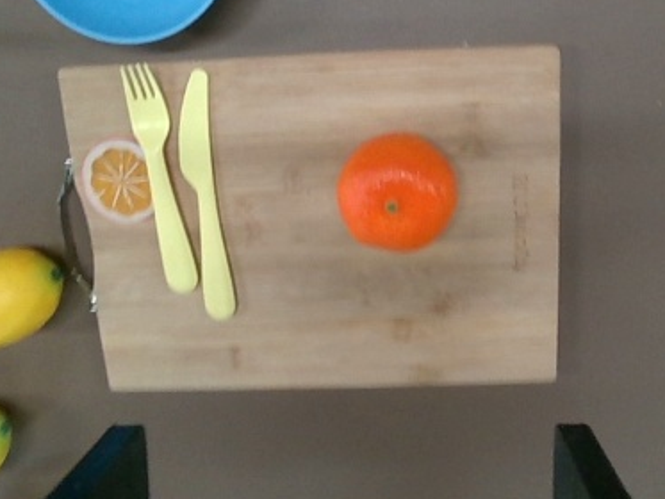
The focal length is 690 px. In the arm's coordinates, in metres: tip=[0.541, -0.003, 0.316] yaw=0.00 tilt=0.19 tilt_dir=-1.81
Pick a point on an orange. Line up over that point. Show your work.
Orange: at (394, 191)
Where the gripper would land: (397, 165)
Error right in the picture ≈ -0.002 m
Error up in the picture ≈ -0.014 m
Picture right, in the arm's axes = (cos(yaw), sin(yaw)) = (cos(0.00), sin(0.00)) = (1.000, 0.000)
Picture up, in the arm's axes = (-sin(yaw), cos(yaw)) = (0.000, 1.000)
Move = error right × picture right + error up × picture up = -0.002 × (1.000, 0.000) + (-0.014) × (0.000, 1.000) = (-0.002, -0.014) m
New position = tip + move = (0.541, -0.003) + (-0.002, -0.014) = (0.539, -0.017) m
Length of the move = √((-0.002)² + (-0.014)²) = 0.014 m
Lined up before the move (within 0.02 m)? 0.014 < 0.02, so yes
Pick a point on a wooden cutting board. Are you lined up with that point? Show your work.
Wooden cutting board: at (328, 334)
Where the gripper would land: (397, 165)
Error right in the picture ≈ -0.054 m
Error up in the picture ≈ -0.134 m
Picture right, in the arm's axes = (cos(yaw), sin(yaw)) = (cos(0.00), sin(0.00)) = (1.000, 0.000)
Picture up, in the arm's axes = (-sin(yaw), cos(yaw)) = (0.000, 1.000)
Move = error right × picture right + error up × picture up = -0.054 × (1.000, 0.000) + (-0.134) × (0.000, 1.000) = (-0.054, -0.134) m
New position = tip + move = (0.541, -0.003) + (-0.054, -0.134) = (0.487, -0.137) m
Length of the move = √((-0.054)² + (-0.134)²) = 0.144 m
Lined up (within 0.02 m)? 0.144 ≥ 0.02, so no
